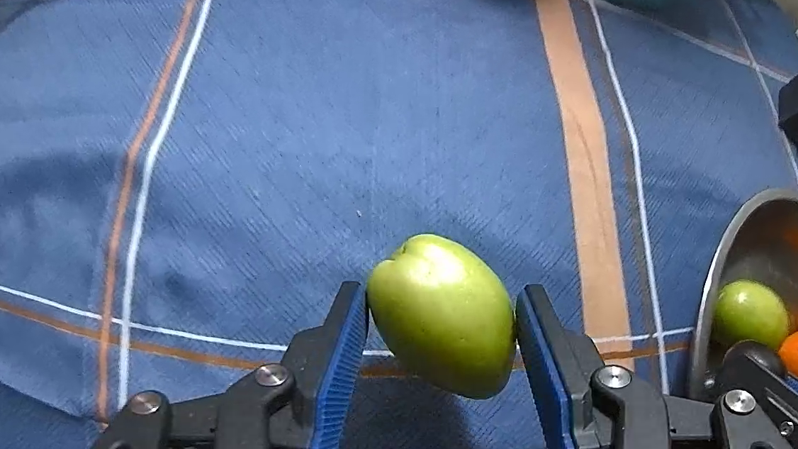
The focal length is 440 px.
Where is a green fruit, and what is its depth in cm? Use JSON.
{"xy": [444, 314], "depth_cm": 10.7}
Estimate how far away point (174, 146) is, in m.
0.165
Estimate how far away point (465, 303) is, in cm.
10.9
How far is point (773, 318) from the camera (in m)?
0.161
